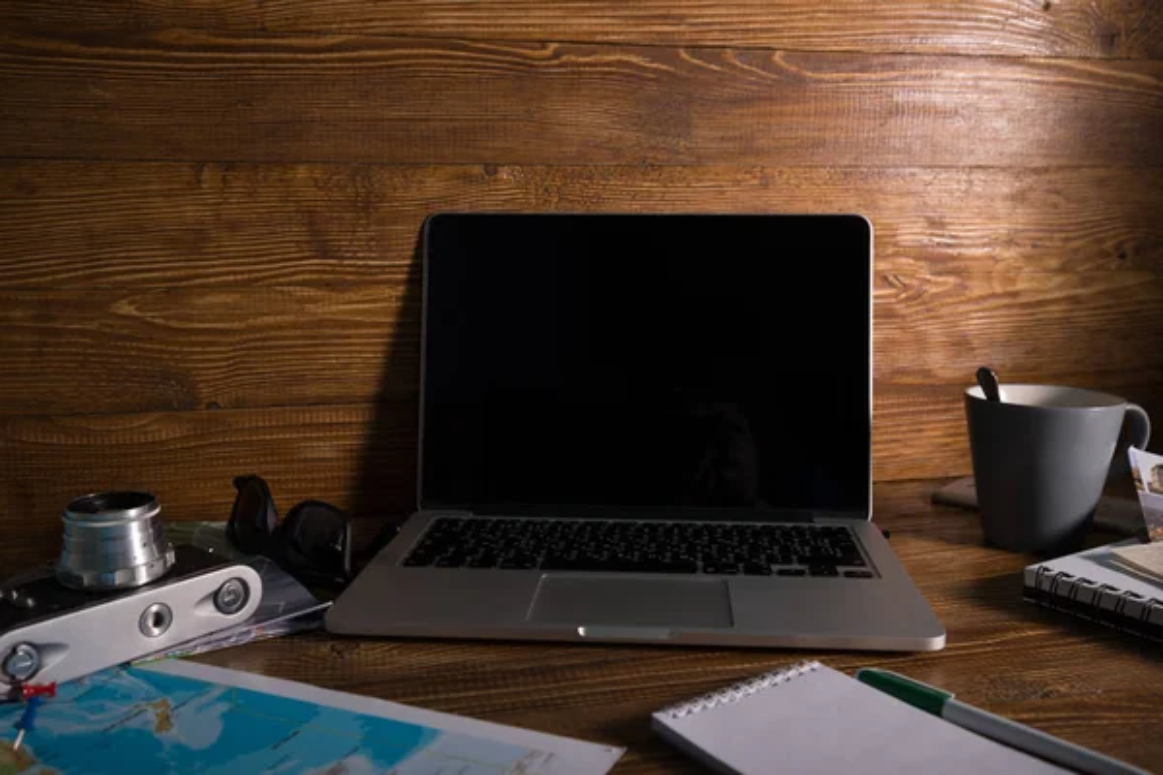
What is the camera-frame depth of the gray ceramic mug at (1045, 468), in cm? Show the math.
Edge pixels: (967, 430), (1151, 430)
Real size across the view ~ 16.2 cm
Size in pixels = 1151 - 967 = 184 px
Focal length ~ 1010 px
Distance from the camera = focal length * real size / size in pixels = 1010 * 16.2 / 184 = 88.9 cm
